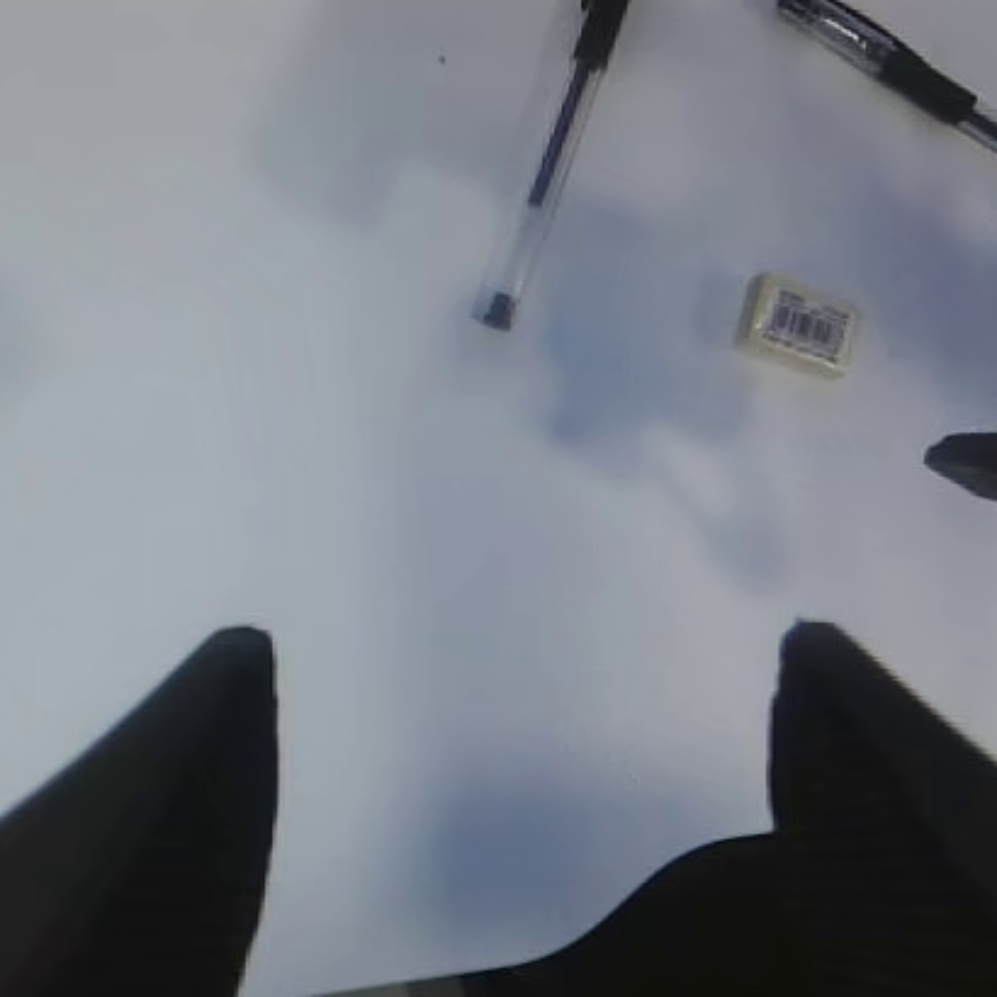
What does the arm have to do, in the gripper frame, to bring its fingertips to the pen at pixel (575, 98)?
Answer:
right: 17mm, up: 29mm and forward: 256mm
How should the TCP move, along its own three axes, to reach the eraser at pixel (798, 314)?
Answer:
right: 82mm, down: 31mm and forward: 235mm
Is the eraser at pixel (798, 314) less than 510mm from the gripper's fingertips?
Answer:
yes
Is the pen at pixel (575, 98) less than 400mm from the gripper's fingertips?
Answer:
yes
